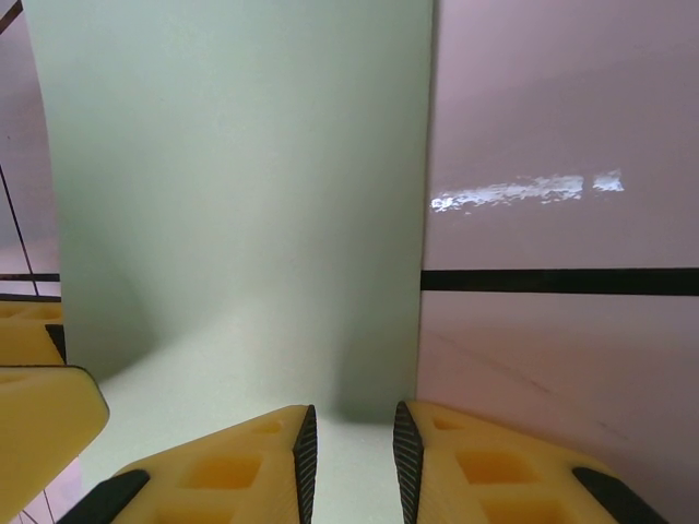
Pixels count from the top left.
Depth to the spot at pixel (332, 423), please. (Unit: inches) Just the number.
4
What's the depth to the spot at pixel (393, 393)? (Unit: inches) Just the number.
4
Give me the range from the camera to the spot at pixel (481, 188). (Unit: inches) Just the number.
3
